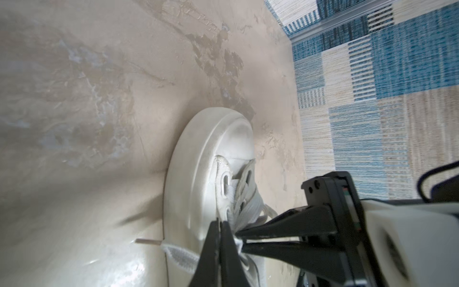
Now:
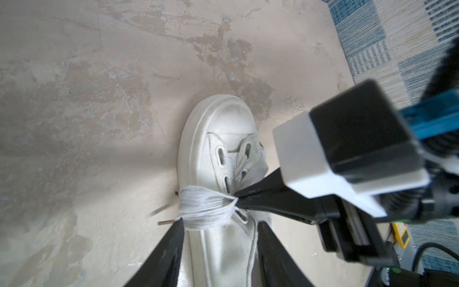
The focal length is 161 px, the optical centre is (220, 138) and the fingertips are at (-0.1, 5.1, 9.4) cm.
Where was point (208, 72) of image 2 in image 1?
[204, 83]
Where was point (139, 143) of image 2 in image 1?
[111, 176]
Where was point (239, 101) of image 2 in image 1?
[247, 123]
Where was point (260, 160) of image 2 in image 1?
[256, 188]
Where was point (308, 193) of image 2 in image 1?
out of view
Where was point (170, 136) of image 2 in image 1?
[155, 163]
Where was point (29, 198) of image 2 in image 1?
out of view
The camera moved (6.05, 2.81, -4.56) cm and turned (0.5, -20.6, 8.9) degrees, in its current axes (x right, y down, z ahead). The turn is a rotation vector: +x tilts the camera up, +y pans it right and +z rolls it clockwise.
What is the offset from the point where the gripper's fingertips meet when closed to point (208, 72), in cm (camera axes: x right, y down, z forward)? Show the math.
In image 1: (204, 83)
Lens distortion: small
With the camera's turn undone = (204, 83) rotated by (-0.5, 20.6, -8.9) degrees = (254, 82)
Shift in x = 254 − 208 = 46 px
Pixels from centre = 254 − 220 = 34 px
Depth = (focal length × move right − pixels from centre × move ahead) ÷ shift = (161 × 6.05 − 34 × (-4.56)) ÷ 46 = (974.05 − (-155.04)) ÷ 46 = 1129.09 ÷ 46 = 24.5 cm
Right of the camera ≈ -1.8 cm
Down from the camera ≈ -9.4 cm
From the fingertips = (right, down, depth) − fingertips = (-1.8, -9.4, 24.5) − (-0.1, 5.1, 9.4) = (-1.7, -14.5, 15.1) cm
Between the fingers? no
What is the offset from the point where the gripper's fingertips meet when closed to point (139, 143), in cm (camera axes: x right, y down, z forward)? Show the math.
In image 1: (111, 176)
Lens distortion: small
With the camera's turn undone = (111, 176) rotated by (-0.5, 20.6, -8.9) degrees = (187, 182)
Shift in x = 187 − 139 = 48 px
Pixels from centre = 187 − 220 = -33 px
Depth = (focal length × move right − pixels from centre × move ahead) ÷ shift = (161 × 6.05 − (-33) × (-4.56)) ÷ 48 = (974.05 − 150.48) ÷ 48 = 823.57 ÷ 48 = 17.2 cm
Right of the camera = (x − centre x) × depth ÷ focal length = (139 − 220) × 17.2 ÷ 161 = -8.7 cm
Down from the camera = (y − centre y) × depth ÷ focal length = (143 − 138) × 17.2 ÷ 161 = 0.5 cm
From the fingertips = (right, down, depth) − fingertips = (-8.7, 0.5, 17.2) − (-0.1, 5.1, 9.4) = (-8.6, -4.6, 7.8) cm
Between the fingers? no
